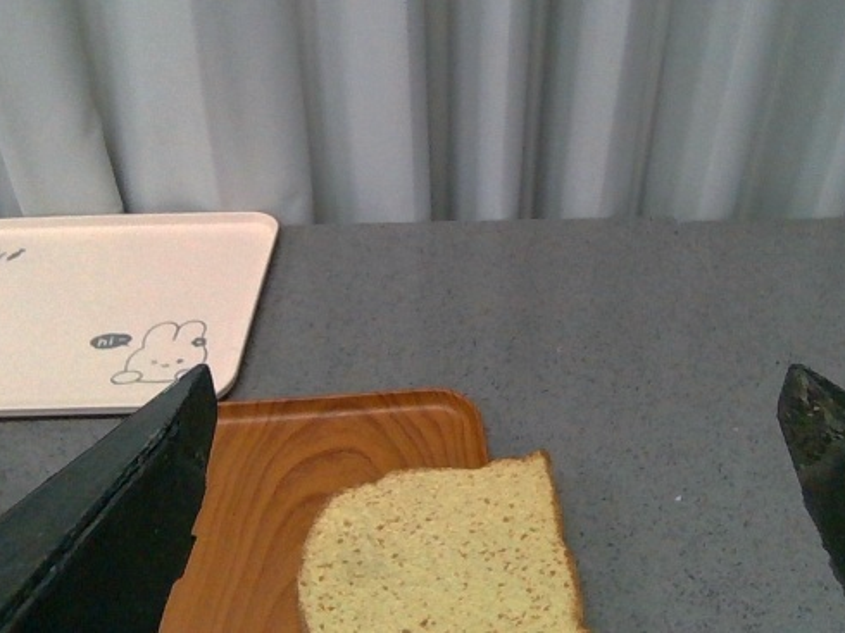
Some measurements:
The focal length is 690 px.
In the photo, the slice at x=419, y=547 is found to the left of the gripper.
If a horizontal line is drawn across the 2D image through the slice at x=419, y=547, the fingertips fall above it.
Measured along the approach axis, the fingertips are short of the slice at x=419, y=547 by 0.15 meters.
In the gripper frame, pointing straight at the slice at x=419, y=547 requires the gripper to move down.
